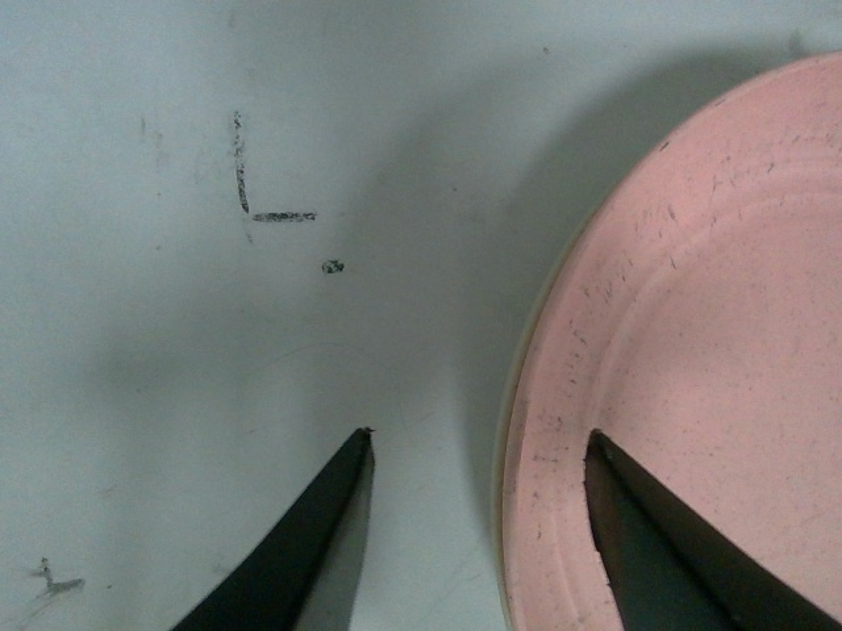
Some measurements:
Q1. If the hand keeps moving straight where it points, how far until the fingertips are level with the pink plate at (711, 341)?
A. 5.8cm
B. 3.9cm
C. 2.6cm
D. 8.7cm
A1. A. 5.8cm

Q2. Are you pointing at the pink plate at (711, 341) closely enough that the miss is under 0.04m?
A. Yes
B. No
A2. B. No

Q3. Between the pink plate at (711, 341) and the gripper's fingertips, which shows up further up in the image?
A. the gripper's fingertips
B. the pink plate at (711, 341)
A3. B. the pink plate at (711, 341)

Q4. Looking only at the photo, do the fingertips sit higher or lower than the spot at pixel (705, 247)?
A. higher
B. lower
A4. B. lower

